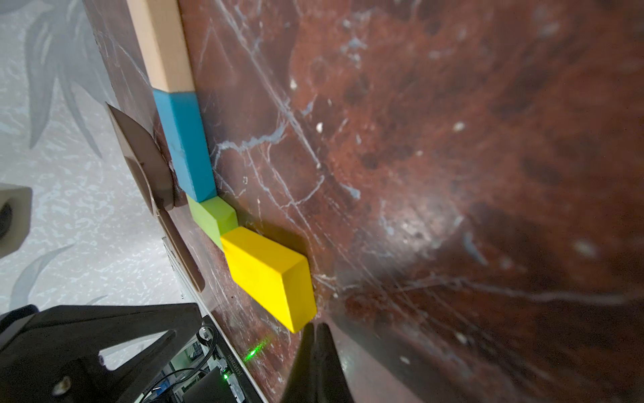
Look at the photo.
Q1. Which one's further back, the point at (317, 166) or the point at (506, 337)?
A1. The point at (317, 166).

Q2. Depth-wise, how much farther is the point at (52, 20) than the point at (368, 203)?
A2. About 0.226 m.

Q3. hey which is further back, the point at (234, 38) or the point at (188, 237)
A3. The point at (188, 237).

Q4. Let me know the depth of the point at (141, 248).
A4. About 0.470 m.

